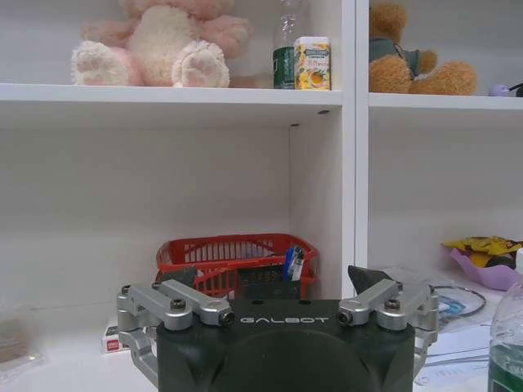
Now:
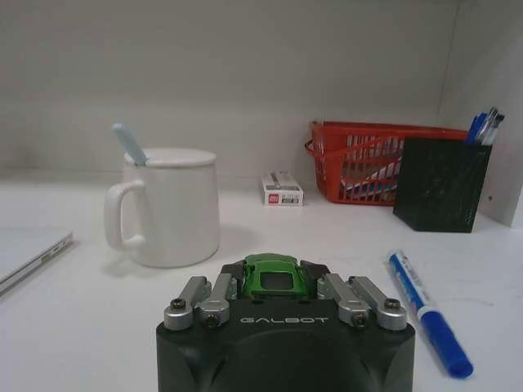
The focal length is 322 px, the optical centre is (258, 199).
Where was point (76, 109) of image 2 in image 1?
out of view
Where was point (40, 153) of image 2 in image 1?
out of view
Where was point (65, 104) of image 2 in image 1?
out of view
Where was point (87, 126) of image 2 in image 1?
out of view
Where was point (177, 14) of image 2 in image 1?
[14, 159]
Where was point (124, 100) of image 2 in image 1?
out of view
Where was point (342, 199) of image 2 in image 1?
hidden
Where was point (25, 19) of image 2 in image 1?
out of view
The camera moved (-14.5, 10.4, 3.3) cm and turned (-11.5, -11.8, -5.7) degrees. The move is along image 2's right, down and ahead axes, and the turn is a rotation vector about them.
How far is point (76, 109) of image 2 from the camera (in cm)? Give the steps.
Same point in image 1: out of view, so can't triangulate
Depth ≈ 60.2 cm
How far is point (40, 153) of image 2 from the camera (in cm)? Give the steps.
Same point in image 1: out of view, so can't triangulate
Depth ≈ 62.7 cm
